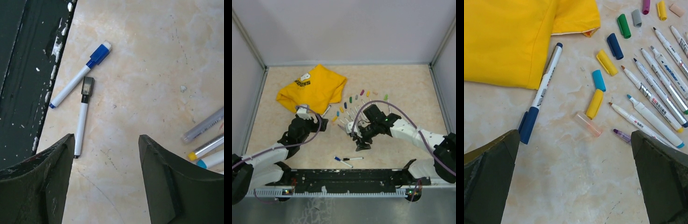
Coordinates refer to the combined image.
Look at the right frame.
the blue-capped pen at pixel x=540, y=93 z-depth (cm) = 22.4
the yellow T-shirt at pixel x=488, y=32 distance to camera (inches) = 7.7
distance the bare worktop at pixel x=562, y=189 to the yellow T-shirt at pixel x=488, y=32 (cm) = 18.4
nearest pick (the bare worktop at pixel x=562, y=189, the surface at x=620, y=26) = bare worktop at pixel x=562, y=189
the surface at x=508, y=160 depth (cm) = 12.7
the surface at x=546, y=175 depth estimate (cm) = 21.0
